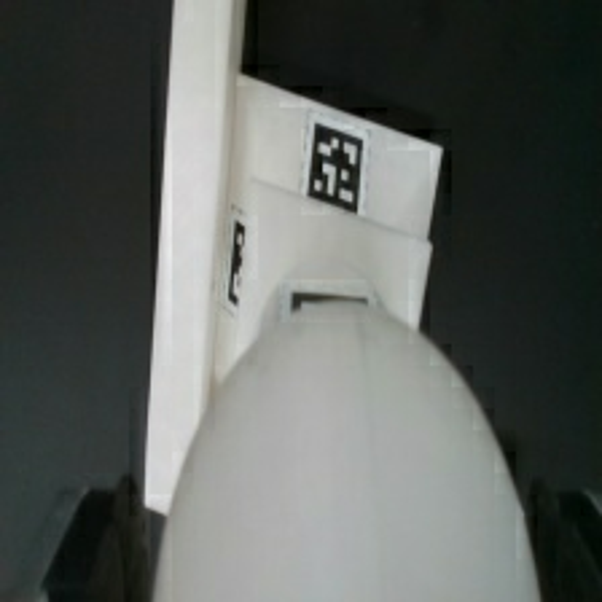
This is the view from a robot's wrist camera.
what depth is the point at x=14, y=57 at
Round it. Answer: 18 cm
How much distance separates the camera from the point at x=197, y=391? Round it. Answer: 17 cm
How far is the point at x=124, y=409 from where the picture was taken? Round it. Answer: 20 cm
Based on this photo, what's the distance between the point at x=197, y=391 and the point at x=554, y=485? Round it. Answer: 17 cm
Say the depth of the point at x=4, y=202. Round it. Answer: 19 cm
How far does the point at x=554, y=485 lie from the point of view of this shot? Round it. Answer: 21 cm
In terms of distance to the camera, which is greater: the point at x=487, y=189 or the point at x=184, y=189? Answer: the point at x=487, y=189
